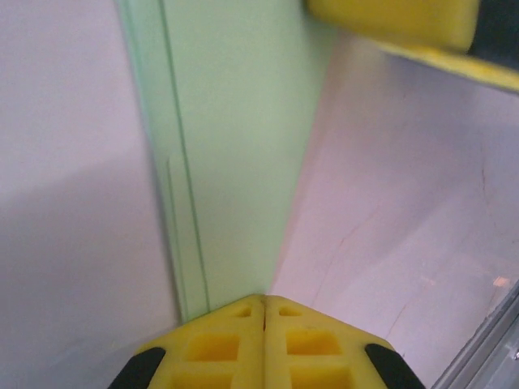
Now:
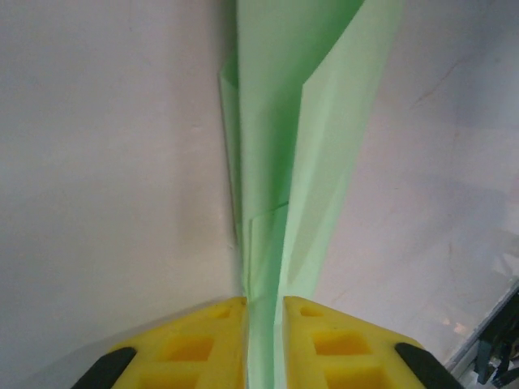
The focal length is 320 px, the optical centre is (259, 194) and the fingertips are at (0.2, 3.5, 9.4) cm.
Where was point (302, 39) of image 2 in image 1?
out of view
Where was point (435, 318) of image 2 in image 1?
[468, 270]
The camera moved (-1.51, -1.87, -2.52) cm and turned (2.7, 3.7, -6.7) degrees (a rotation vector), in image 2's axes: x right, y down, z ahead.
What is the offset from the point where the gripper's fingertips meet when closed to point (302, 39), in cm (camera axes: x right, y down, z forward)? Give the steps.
Same point in image 1: out of view, so can't triangulate
Estimated depth ≈ 8.6 cm
Right of the camera = (x - centre x) × depth / focal length = (302 - 259) × 8.6 / 320 = 1.2 cm
Down from the camera = (y - centre y) × depth / focal length = (39 - 194) × 8.6 / 320 = -4.2 cm
Offset = (right, down, depth) - fingertips = (1.2, -4.2, 8.6) - (0.2, 3.5, 9.4) = (1.0, -7.7, -0.8) cm
Between the fingers? no
